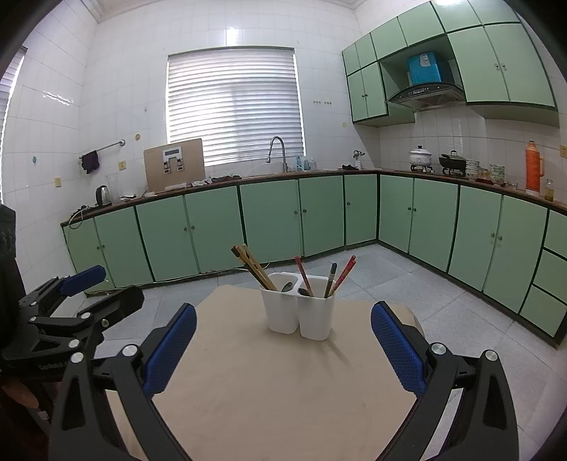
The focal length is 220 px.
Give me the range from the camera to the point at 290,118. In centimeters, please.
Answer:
211
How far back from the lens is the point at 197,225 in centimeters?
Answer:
163
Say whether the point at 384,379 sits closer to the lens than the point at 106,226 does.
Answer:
yes
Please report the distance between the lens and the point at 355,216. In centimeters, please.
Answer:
204
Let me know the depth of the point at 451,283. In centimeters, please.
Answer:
130
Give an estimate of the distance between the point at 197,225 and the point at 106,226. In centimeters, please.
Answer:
86
